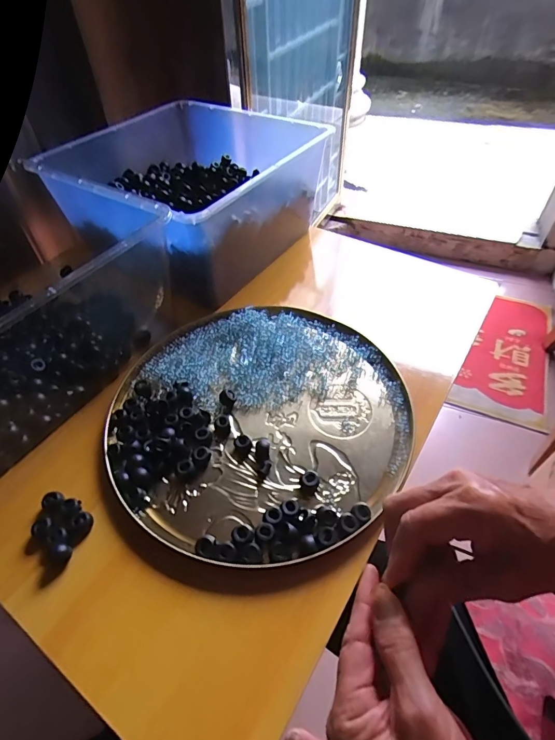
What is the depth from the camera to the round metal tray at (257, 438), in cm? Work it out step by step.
Opposite edges: (103, 436), (413, 436)
True size across the line of sight ~ 31.4 cm
Size in the image = 413 - 103 = 310 px
Focal length ~ 400 px
Distance from the camera = focal length * true size / size in the image = 400 * 31.4 / 310 = 40.5 cm
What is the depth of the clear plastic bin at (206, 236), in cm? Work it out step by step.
Opposite edges: (25, 169), (321, 169)
True size across the line of sight ~ 43.0 cm
Size in the image = 321 - 25 = 296 px
Distance from the camera = focal length * true size / size in the image = 400 * 43.0 / 296 = 58.1 cm
